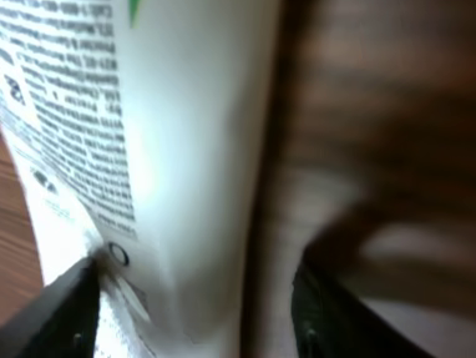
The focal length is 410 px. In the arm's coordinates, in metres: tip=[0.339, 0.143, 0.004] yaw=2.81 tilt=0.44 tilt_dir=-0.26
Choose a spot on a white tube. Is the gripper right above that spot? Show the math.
White tube: at (117, 0)
Spot straight below the gripper: (217, 244)
Error right in the image ≈ -0.003 m
Error up in the image ≈ 0.066 m
Image right, in the arm's axes = (cos(yaw), sin(yaw)) = (cos(2.81), sin(2.81)) = (-0.946, 0.326)
Image up, in the arm's axes = (-sin(yaw), cos(yaw)) = (-0.326, -0.946)
Move = error right * image right + error up * image up = -0.003 * (-0.946, 0.326) + 0.066 * (-0.326, -0.946) = (-0.019, -0.063) m
Goal = tip + move = (0.339, 0.143) + (-0.019, -0.063) = (0.320, 0.080) m
Distance to move = sqrt((-0.019)^2 + (-0.063)^2) = 0.066 m
Lined up (within 0.02 m)? 0.066 >= 0.02, so no
